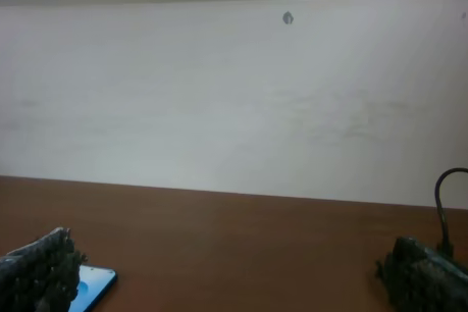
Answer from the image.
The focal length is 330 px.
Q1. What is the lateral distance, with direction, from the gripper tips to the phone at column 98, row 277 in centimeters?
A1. Roughly 17.1 cm to the left.

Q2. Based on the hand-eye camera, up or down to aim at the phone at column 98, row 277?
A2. It's down.

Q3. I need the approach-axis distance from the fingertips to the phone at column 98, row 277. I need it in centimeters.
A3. About 22.2 cm along the axis.

